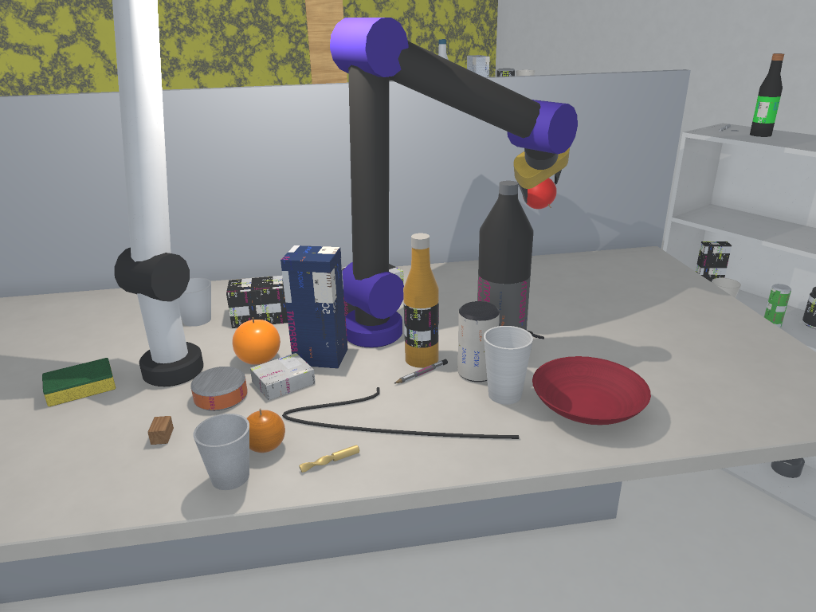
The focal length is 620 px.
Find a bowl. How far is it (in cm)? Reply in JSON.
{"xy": [591, 390], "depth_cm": 100.4}
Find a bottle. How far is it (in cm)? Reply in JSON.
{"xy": [421, 307], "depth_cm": 103.2}
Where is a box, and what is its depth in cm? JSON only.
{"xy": [315, 304], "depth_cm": 103.7}
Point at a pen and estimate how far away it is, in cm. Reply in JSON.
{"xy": [421, 371], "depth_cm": 105.8}
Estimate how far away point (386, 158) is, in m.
1.042
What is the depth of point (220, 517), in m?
0.777
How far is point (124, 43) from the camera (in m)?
0.878
